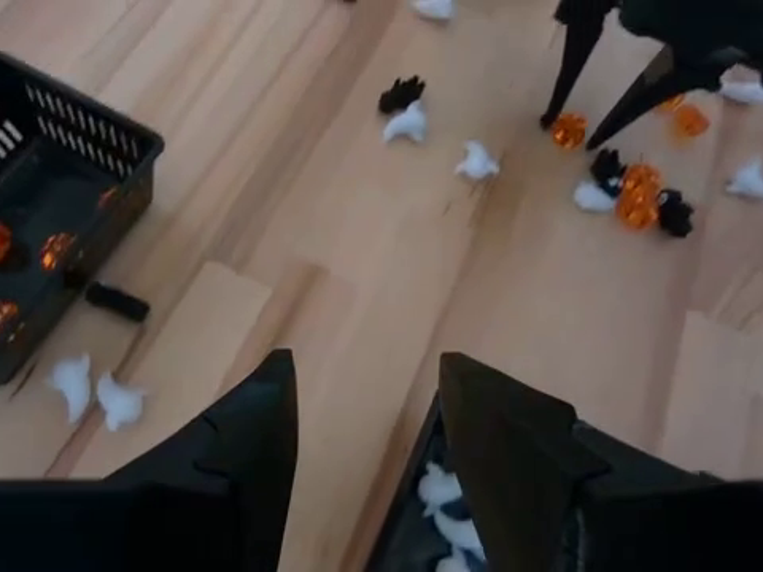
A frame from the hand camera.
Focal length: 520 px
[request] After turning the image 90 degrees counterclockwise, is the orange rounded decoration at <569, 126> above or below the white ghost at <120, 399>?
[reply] above
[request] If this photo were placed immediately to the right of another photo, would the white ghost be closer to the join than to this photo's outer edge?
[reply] yes
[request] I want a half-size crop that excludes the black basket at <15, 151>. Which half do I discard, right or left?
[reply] left
